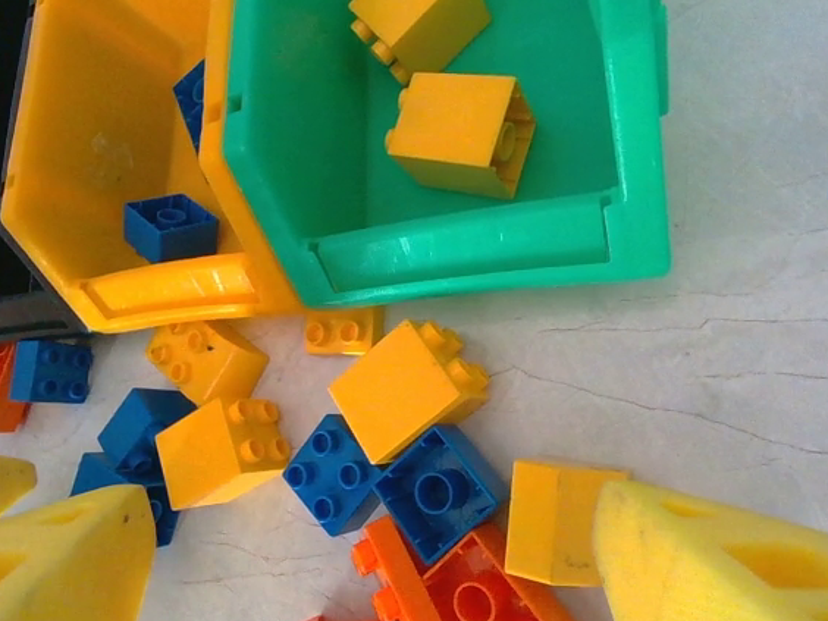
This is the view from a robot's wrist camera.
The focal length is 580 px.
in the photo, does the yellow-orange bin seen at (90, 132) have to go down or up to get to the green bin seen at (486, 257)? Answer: down
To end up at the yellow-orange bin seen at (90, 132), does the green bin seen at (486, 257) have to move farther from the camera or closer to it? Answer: farther
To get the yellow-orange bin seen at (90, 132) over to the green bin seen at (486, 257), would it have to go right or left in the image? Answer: right
